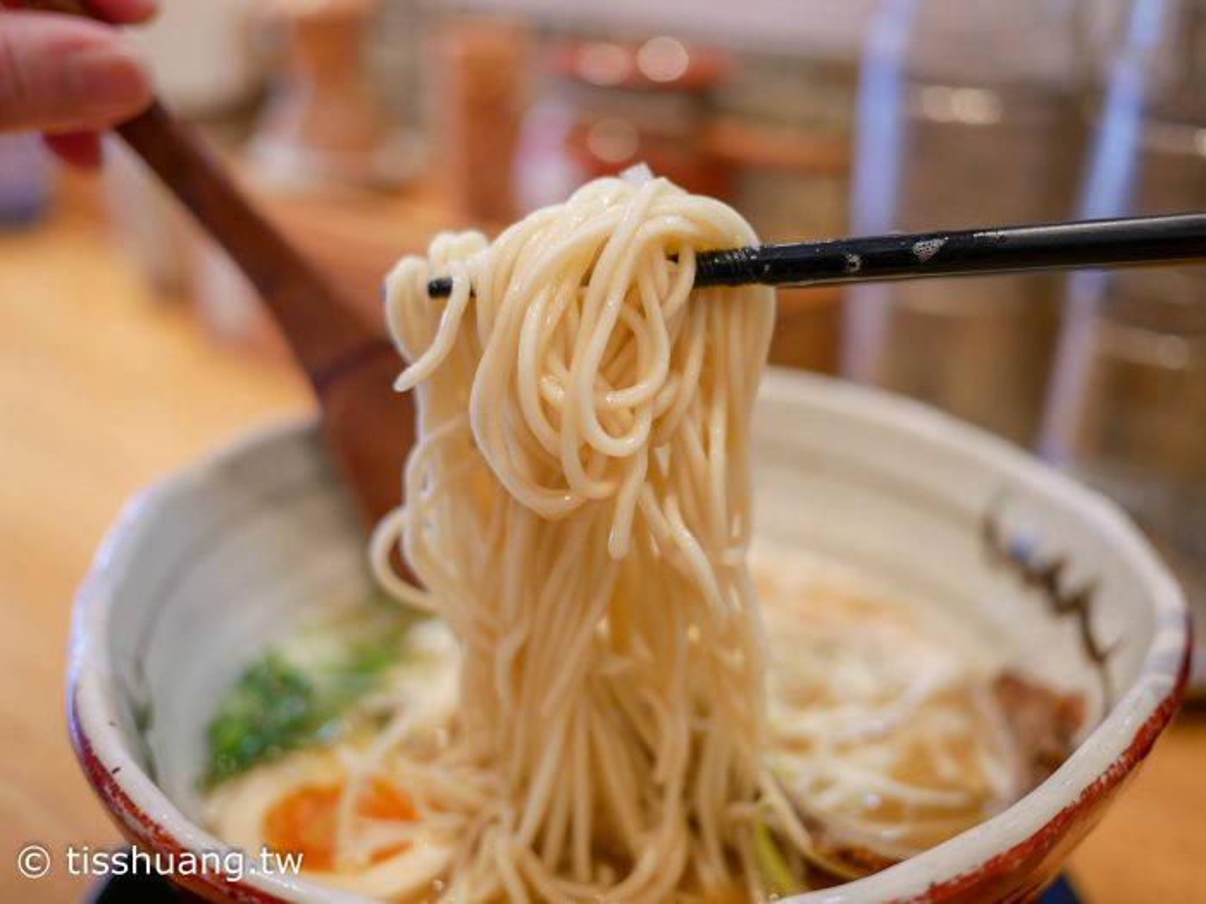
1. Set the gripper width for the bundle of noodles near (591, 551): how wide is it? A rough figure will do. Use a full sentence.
The bundle of noodles near (591, 551) is roughly 3 in across.
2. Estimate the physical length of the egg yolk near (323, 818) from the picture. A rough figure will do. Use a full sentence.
From one end to the other, the egg yolk near (323, 818) is roughly 1 in.
